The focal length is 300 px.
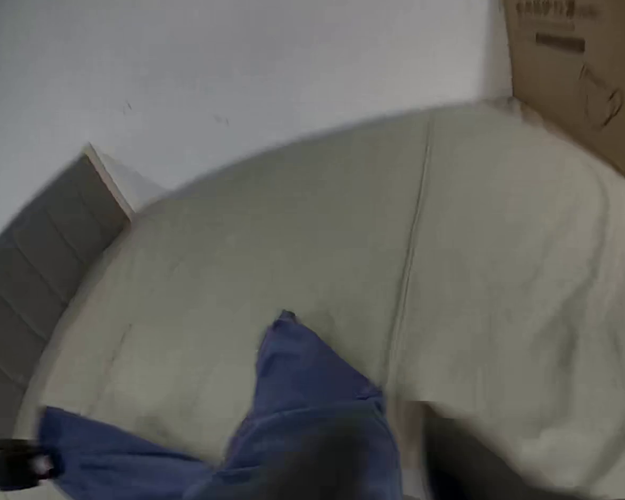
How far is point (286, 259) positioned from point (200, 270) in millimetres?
176

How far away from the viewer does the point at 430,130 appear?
60.1cm

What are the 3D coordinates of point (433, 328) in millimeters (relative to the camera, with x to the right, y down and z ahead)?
(111, 72, 256)

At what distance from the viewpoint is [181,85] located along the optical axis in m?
0.869

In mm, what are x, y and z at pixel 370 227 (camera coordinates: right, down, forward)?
(78, -31, 406)

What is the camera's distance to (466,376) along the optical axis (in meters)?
0.208

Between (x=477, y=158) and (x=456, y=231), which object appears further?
(x=477, y=158)

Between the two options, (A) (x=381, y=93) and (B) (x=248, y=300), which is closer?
(B) (x=248, y=300)

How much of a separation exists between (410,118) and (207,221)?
545mm

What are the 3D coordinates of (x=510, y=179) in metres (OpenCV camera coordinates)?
(0.291, -0.117, 0.380)

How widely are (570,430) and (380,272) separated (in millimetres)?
252

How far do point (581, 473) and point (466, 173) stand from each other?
17.01 inches

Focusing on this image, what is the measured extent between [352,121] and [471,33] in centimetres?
45.5

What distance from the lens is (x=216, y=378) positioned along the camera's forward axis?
1.039ft

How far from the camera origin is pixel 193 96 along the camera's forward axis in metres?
0.895

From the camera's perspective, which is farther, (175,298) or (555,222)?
(175,298)

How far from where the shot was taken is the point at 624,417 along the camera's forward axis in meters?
0.115

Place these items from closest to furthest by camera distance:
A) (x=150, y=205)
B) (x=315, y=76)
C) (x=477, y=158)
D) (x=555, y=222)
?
(x=555, y=222), (x=477, y=158), (x=315, y=76), (x=150, y=205)

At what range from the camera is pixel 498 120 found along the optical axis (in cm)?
55.3

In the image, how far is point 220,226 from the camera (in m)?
0.592

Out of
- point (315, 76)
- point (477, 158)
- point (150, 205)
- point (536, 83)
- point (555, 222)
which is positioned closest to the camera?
point (555, 222)

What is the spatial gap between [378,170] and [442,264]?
27.1cm

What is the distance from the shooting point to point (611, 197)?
0.276 meters
